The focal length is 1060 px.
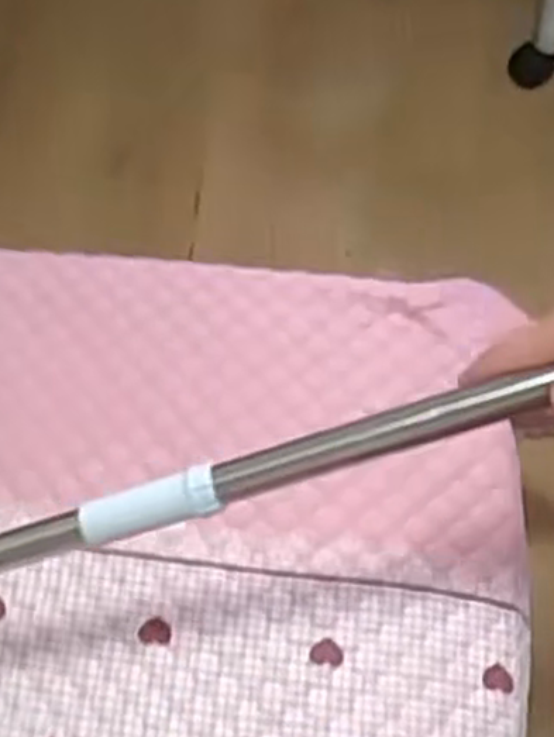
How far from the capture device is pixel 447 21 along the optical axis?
1625 mm

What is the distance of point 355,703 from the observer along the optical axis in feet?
2.01

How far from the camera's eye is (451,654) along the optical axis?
63.5cm

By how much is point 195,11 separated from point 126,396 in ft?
3.33

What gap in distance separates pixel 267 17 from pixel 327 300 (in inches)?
38.11

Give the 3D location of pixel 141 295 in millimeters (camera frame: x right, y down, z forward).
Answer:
(-97, -52, 756)

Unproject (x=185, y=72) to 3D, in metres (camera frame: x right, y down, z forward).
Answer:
(-0.134, -0.429, 1.565)

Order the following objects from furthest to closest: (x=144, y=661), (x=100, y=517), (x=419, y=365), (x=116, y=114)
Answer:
1. (x=116, y=114)
2. (x=419, y=365)
3. (x=144, y=661)
4. (x=100, y=517)

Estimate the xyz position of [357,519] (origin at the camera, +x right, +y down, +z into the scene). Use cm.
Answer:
(5.0, 9.4, 66.4)

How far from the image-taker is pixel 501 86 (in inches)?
62.95

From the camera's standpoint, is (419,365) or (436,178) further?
(436,178)

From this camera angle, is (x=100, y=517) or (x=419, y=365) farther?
(x=419, y=365)

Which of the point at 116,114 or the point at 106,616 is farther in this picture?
the point at 116,114

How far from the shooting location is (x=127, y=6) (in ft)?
5.04

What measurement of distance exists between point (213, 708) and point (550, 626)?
0.79 metres

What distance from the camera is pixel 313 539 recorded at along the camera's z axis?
25.97 inches

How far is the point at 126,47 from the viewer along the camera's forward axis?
154.4 centimetres

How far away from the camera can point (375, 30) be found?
63.63 inches

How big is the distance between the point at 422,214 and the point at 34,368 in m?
1.00

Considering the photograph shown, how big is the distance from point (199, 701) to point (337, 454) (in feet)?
0.76

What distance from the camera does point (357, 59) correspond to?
5.252ft

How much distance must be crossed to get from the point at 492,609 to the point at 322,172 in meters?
1.03

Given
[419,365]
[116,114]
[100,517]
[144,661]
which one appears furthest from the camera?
[116,114]
